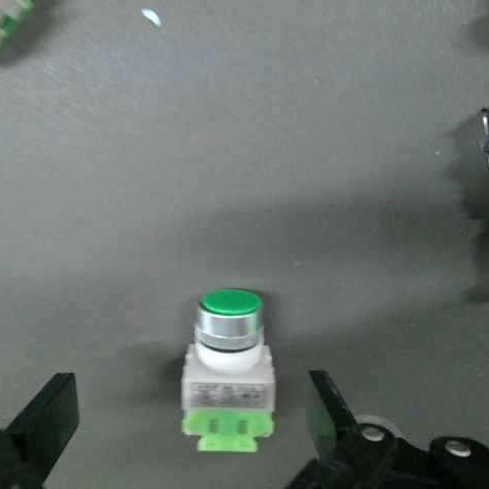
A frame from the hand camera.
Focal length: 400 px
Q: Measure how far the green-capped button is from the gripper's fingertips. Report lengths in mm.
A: 43 millimetres
